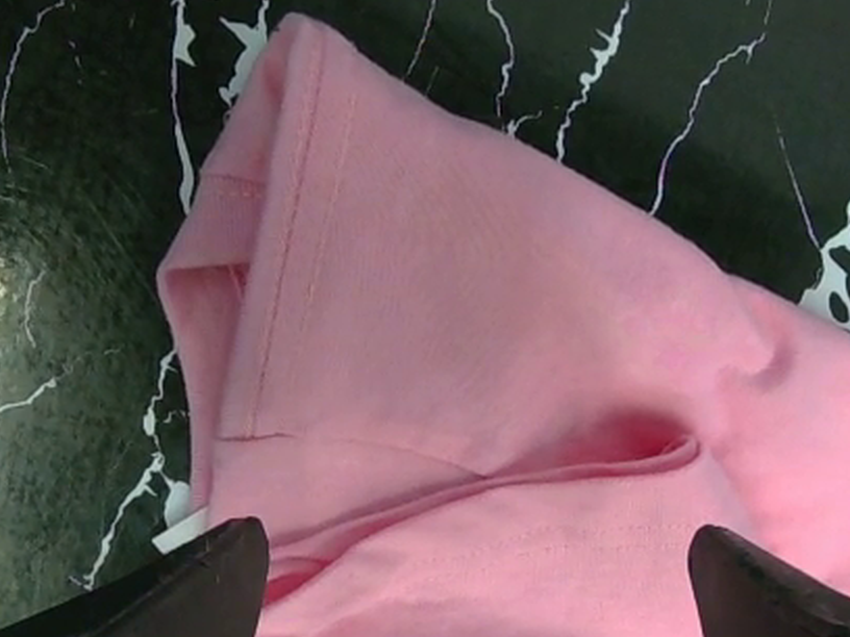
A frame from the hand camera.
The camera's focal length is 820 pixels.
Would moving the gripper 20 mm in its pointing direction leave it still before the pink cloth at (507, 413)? yes
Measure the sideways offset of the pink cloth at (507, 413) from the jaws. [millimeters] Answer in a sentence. With respect to the gripper tips, the lateral displacement of the pink cloth at (507, 413) is 6 mm to the right.
